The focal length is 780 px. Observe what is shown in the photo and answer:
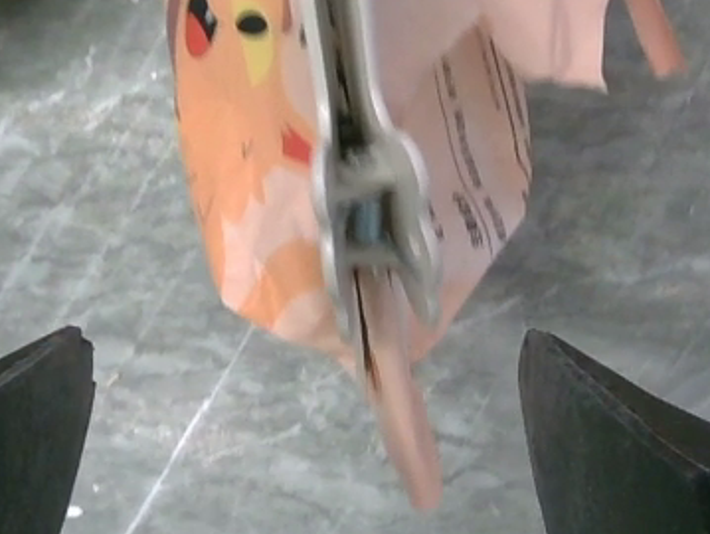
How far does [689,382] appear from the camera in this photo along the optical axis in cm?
31.4

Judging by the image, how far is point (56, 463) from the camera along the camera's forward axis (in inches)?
5.08

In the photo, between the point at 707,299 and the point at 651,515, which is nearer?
the point at 651,515

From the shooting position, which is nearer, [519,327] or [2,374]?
[2,374]

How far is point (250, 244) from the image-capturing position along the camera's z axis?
0.228 metres

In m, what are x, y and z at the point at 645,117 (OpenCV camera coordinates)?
(0.117, -0.060, 0.314)

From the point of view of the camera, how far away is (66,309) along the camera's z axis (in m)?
0.340

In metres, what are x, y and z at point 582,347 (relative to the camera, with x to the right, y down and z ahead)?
(0.092, 0.032, 0.318)

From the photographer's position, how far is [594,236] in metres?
0.317

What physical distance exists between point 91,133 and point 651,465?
0.301 meters

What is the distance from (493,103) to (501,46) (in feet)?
0.157

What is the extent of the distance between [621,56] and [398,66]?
183 mm

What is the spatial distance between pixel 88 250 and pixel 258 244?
0.469ft

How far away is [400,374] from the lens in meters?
0.178

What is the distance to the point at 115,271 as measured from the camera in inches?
13.27

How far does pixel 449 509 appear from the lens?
1.061 ft

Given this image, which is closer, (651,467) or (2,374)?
(651,467)

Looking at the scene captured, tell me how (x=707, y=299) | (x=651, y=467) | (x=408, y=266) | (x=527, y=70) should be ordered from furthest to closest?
(x=707, y=299)
(x=527, y=70)
(x=408, y=266)
(x=651, y=467)

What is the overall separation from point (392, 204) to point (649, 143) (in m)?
0.200

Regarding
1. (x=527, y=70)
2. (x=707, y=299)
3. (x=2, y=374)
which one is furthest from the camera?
(x=707, y=299)

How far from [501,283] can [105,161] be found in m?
0.178

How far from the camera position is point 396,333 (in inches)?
6.88

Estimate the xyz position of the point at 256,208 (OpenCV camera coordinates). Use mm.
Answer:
(-29, -17, 229)
